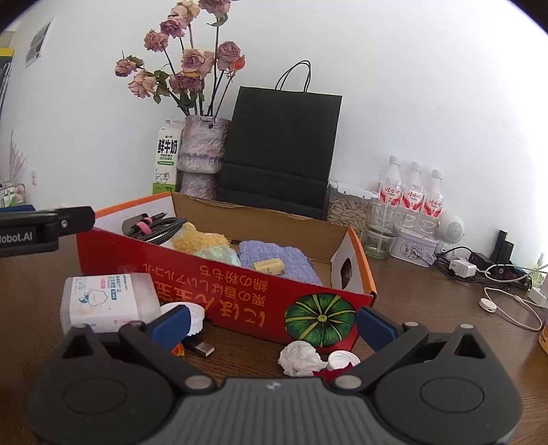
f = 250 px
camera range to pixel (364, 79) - 53 cm
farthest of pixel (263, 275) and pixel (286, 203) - pixel (286, 203)
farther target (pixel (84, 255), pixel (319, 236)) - pixel (319, 236)
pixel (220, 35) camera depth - 57 cm
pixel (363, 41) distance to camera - 49 cm
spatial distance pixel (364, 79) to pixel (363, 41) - 13 cm
